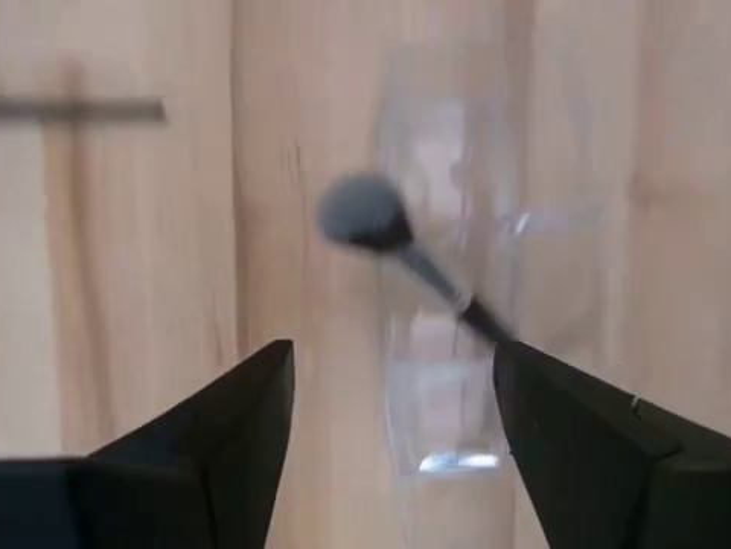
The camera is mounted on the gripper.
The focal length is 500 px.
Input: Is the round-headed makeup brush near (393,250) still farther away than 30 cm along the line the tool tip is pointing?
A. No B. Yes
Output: A
